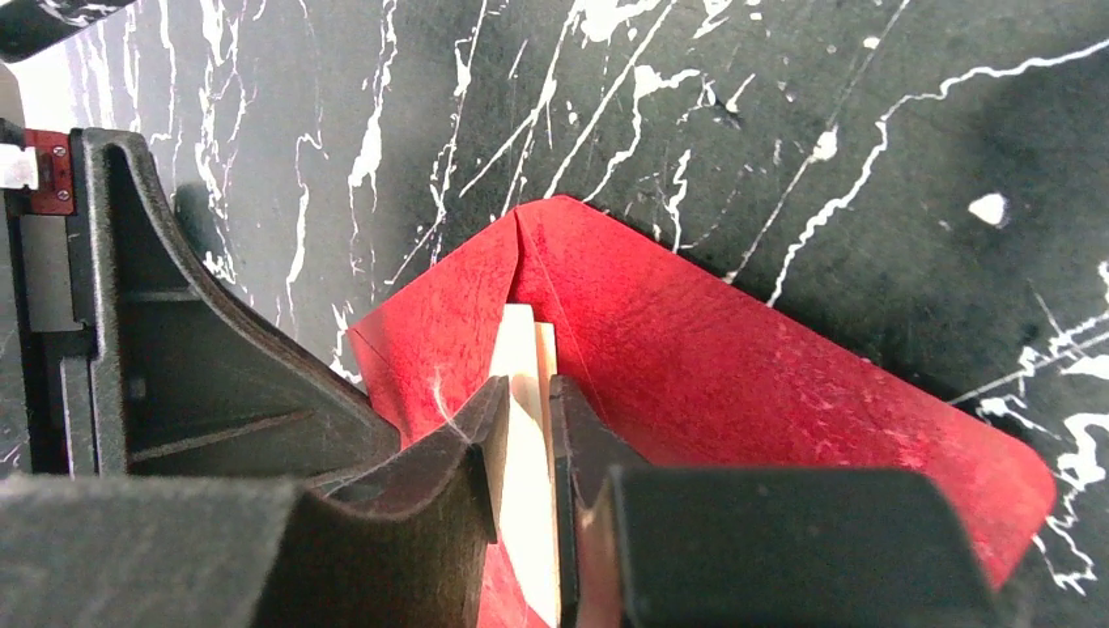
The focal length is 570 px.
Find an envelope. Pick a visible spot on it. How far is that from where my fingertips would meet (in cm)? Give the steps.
Where the fingertips would meet: at (525, 387), depth ≈ 14.9 cm
Envelope: at (718, 385), depth ≈ 11.9 cm
Ahead = object depth − fingertip depth = 11.9 − 14.9 = -3.0 cm
Right of the fingertips ≈ 4.2 cm
Down from the fingertips ≈ -0.4 cm
Straight-line distance = √(ahead² + right² + down²) = √((-3.0)² + 4.2² + (-0.4)²) = 5.2 cm
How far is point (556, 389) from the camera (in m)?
0.13
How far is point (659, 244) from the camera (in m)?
0.12
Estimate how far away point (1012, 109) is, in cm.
8.2
